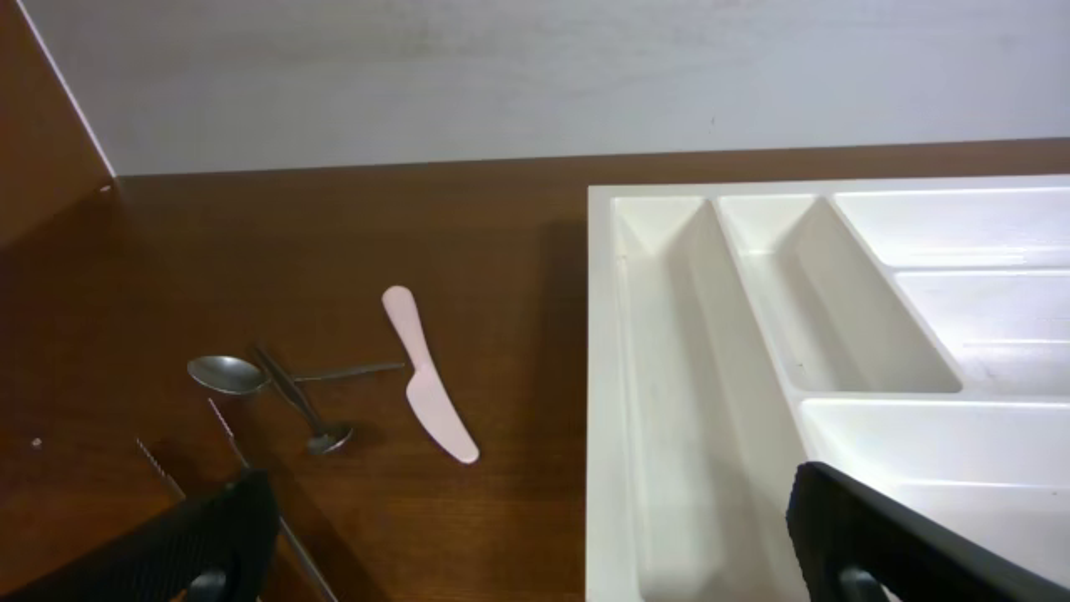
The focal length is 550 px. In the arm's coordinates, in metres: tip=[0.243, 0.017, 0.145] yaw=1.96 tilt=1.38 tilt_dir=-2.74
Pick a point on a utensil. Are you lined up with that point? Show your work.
Utensil: pixel (306, 561)
Where the gripper would land, going straight down: below the image
Error right in the image ≈ -0.113 m
Error up in the image ≈ 0.069 m
Image right, in the arm's axes = (cos(yaw), sin(yaw)) = (cos(1.96), sin(1.96)) = (-0.379, 0.925)
Image up, in the arm's axes = (-sin(yaw), cos(yaw)) = (-0.925, -0.379)
Move = error right · image right + error up · image up = -0.113 · (-0.379, 0.925) + 0.069 · (-0.925, -0.379) = (-0.021, -0.131) m
Goal = tip + move = (0.243, 0.017) + (-0.021, -0.131) = (0.222, -0.114) m
Distance to move = √((-0.021)² + (-0.131)²) = 0.133 m
Lined up (within 0.02 m)? 0.133 ≥ 0.02, so no
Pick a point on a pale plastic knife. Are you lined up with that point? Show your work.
Pale plastic knife: pixel (425, 392)
Where the gripper would land, going straight down: below the image
Error right in the image ≈ -0.076 m
Error up in the image ≈ 0.174 m
Image right, in the arm's axes = (cos(yaw), sin(yaw)) = (cos(1.96), sin(1.96)) = (-0.379, 0.925)
Image up, in the arm's axes = (-sin(yaw), cos(yaw)) = (-0.925, -0.379)
Move = error right · image right + error up · image up = -0.076 · (-0.379, 0.925) + 0.174 · (-0.925, -0.379) = (-0.132, -0.136) m
Goal = tip + move = (0.243, 0.017) + (-0.132, -0.136) = (0.111, -0.119) m
Distance to move = √((-0.132)² + (-0.136)²) = 0.190 m
Lined up (within 0.02 m)? 0.190 ≥ 0.02, so no
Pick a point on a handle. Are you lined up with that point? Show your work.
Handle: pixel (398, 301)
Where the gripper would land, going straight down: below the image
Error right in the image ≈ -0.112 m
Error up in the image ≈ 0.267 m
Image right, in the arm's axes = (cos(yaw), sin(yaw)) = (cos(1.96), sin(1.96)) = (-0.379, 0.925)
Image up, in the arm's axes = (-sin(yaw), cos(yaw)) = (-0.925, -0.379)
Move = error right · image right + error up · image up = -0.112 · (-0.379, 0.925) + 0.267 · (-0.925, -0.379) = (-0.205, -0.205) m
Goal = tip + move = (0.243, 0.017) + (-0.205, -0.205) = (0.038, -0.188) m
Distance to move = √((-0.205)² + (-0.205)²) = 0.290 m
Lined up (within 0.02 m)? 0.290 ≥ 0.02, so no
